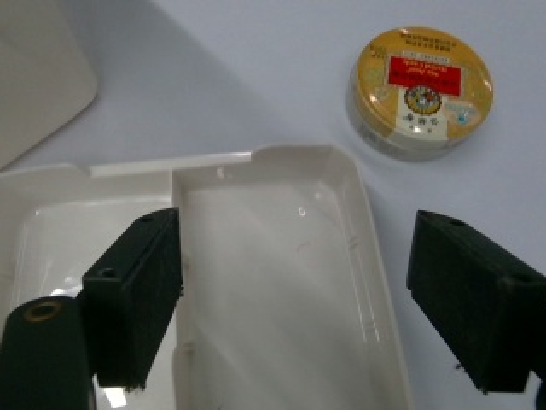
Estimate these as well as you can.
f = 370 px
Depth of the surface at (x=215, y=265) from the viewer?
176 mm

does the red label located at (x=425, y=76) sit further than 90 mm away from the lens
yes

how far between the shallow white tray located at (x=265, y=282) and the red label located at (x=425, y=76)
129 mm

